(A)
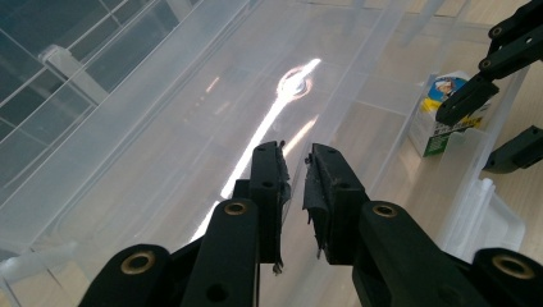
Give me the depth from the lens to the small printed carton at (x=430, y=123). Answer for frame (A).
roughly 0.239 metres
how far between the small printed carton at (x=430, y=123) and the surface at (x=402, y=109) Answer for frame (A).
roughly 0.072 metres
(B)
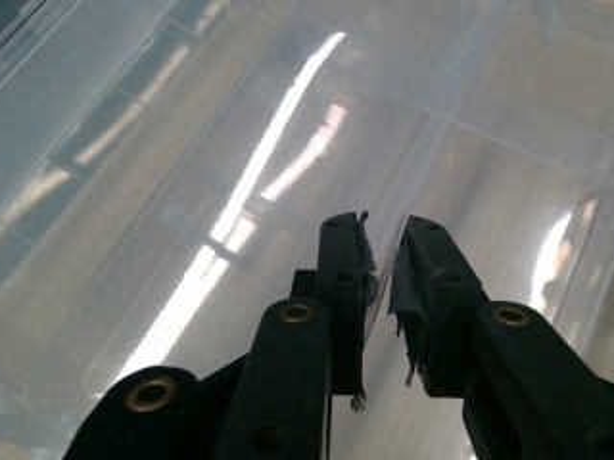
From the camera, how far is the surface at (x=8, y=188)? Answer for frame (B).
roughly 0.346 metres
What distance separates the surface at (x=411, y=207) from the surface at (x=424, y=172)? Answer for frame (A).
roughly 0.041 metres
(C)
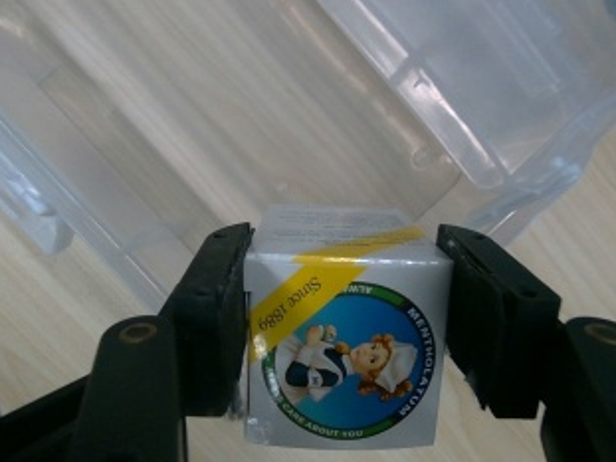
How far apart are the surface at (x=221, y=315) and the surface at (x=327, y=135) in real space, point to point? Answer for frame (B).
roughly 0.160 metres
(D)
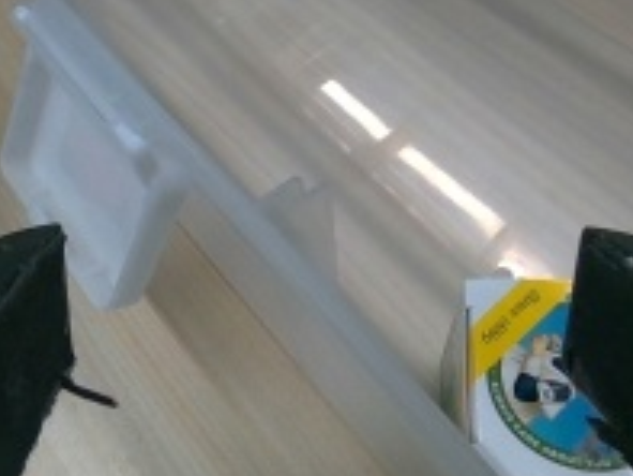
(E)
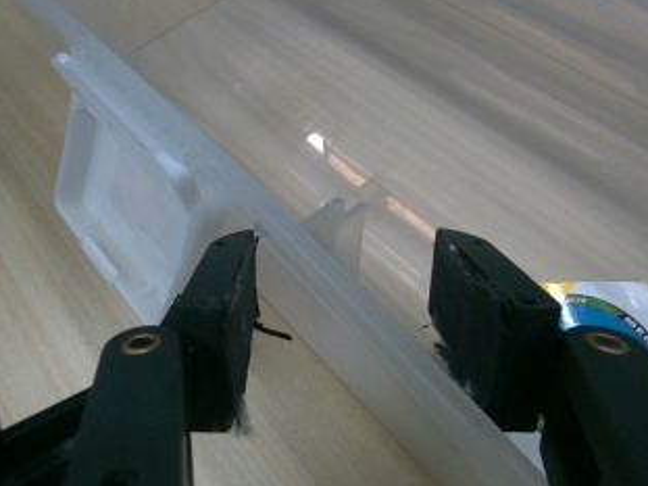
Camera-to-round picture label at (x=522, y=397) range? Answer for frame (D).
roughly 0.151 metres
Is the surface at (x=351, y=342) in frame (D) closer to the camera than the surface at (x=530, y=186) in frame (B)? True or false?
true
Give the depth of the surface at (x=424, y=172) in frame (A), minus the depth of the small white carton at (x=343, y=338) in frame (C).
0.193 metres
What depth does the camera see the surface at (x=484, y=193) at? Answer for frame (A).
roughly 0.161 metres
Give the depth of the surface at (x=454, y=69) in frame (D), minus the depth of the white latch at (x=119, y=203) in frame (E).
0.136 metres
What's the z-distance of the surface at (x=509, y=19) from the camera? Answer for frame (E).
roughly 0.265 metres
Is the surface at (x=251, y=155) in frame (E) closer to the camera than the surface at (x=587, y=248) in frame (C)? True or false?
true
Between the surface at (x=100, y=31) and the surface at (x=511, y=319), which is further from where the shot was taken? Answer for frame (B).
the surface at (x=100, y=31)
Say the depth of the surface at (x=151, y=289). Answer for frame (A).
roughly 0.050 metres
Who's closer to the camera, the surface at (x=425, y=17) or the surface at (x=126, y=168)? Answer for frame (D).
the surface at (x=126, y=168)
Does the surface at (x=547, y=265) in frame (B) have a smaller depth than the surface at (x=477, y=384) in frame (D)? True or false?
false
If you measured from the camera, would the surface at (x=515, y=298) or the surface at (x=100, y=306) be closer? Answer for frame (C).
the surface at (x=515, y=298)
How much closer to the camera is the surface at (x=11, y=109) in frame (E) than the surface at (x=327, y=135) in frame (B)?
0.080 metres
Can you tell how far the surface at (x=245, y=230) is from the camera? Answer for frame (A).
roughly 0.063 metres
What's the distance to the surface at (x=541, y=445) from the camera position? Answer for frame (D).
roughly 0.146 metres
